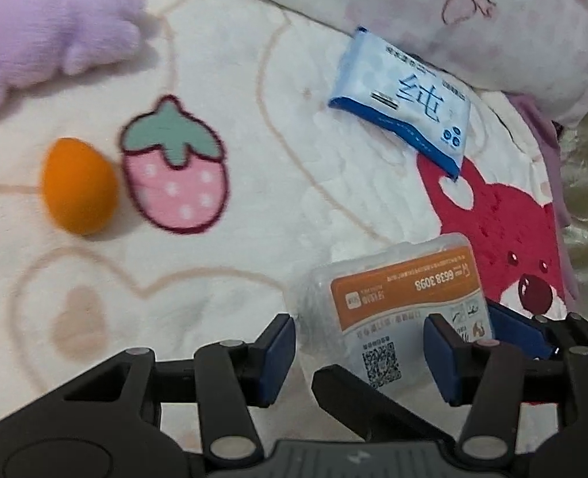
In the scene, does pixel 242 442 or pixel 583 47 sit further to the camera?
pixel 583 47

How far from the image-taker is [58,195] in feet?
0.572

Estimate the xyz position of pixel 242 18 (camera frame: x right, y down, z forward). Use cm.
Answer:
(-4.1, -15.6, 27.7)

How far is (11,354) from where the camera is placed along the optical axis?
16.1 centimetres

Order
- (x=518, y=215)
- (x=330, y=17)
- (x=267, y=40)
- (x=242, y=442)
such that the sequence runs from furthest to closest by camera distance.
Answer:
(x=518, y=215), (x=330, y=17), (x=267, y=40), (x=242, y=442)

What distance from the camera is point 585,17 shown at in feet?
1.008

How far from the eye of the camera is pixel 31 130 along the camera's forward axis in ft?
0.643

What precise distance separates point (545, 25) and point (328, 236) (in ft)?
0.950

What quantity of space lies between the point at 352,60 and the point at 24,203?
246 mm

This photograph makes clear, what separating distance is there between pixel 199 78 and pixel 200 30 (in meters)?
0.040

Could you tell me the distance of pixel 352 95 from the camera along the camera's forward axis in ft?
0.952

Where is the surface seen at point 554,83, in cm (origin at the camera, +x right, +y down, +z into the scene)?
(26.2, -16.1, 35.9)

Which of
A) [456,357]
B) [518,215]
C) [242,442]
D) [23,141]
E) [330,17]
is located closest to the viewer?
[242,442]

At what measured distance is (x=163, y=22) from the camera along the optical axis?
248 millimetres

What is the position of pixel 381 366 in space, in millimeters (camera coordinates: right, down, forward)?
(31, 47, 150)

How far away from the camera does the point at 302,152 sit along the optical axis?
270 mm

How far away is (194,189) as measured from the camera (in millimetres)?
230

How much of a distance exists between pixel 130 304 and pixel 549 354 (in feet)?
0.651

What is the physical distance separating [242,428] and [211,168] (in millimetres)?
187

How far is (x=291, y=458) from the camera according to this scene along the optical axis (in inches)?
2.37

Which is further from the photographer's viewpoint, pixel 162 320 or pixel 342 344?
pixel 162 320

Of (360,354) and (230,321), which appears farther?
(230,321)

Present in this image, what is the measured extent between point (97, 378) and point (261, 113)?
213 millimetres
